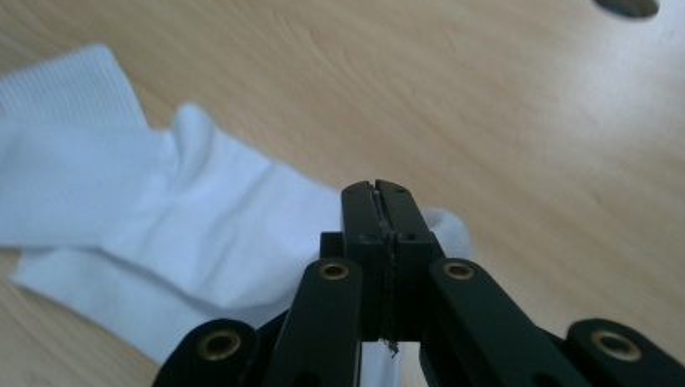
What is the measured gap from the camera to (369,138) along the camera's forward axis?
20.8 centimetres

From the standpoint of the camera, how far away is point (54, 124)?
0.203 m

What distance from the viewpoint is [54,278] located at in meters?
0.164

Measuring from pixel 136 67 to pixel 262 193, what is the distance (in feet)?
0.421

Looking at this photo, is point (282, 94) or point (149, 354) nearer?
point (149, 354)

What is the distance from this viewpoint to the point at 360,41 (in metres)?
0.246

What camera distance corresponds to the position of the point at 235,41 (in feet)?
0.800

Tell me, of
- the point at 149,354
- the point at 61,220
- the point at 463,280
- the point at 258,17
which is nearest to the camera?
the point at 463,280

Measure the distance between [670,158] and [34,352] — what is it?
0.334 metres

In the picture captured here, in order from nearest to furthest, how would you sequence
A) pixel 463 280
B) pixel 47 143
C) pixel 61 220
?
pixel 463 280 → pixel 61 220 → pixel 47 143

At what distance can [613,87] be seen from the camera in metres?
0.231

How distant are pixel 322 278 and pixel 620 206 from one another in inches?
7.62

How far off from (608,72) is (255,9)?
0.802ft

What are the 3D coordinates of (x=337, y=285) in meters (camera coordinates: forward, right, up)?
(0.068, -0.001, -0.017)

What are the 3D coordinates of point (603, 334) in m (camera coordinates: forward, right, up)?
(0.058, 0.042, -0.022)

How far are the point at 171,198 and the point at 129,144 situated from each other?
46 millimetres

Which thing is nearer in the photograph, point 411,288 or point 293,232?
point 411,288

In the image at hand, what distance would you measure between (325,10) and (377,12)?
1.47 inches

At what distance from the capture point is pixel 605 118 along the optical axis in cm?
21.9

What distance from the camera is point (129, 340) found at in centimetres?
15.4

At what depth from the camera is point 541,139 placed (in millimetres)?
210

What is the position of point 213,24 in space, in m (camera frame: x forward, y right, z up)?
(0.252, -0.090, 0.118)

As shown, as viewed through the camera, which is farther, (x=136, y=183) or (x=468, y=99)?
(x=468, y=99)
